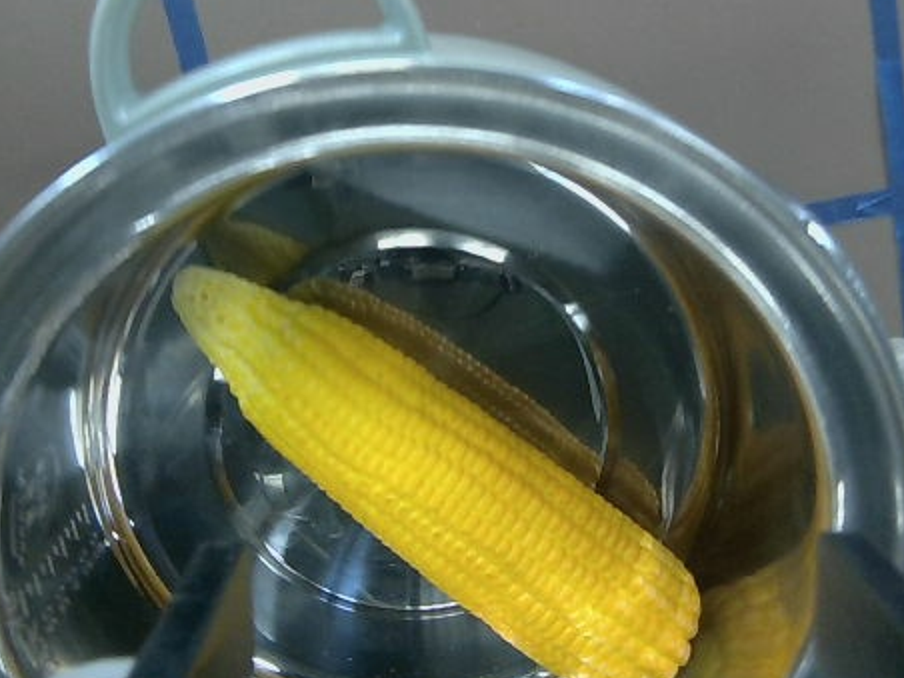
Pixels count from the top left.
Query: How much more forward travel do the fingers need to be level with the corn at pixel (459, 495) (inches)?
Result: 3.4
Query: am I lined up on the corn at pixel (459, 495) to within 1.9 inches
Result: Yes
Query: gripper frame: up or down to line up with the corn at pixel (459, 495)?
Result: down
